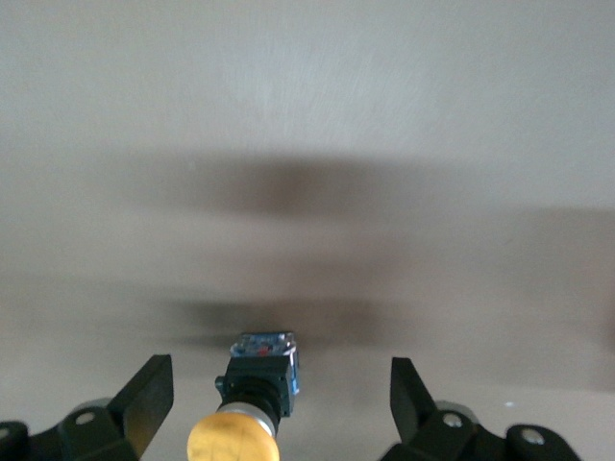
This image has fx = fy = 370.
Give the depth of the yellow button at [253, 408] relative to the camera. roughly 15.7 cm
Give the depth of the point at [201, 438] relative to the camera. roughly 14.7 cm
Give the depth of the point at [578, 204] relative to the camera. roughly 19.9 cm
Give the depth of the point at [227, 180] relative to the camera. roughly 20.1 cm
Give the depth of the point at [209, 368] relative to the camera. roughly 22.8 cm
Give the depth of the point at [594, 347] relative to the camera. roughly 21.8 cm
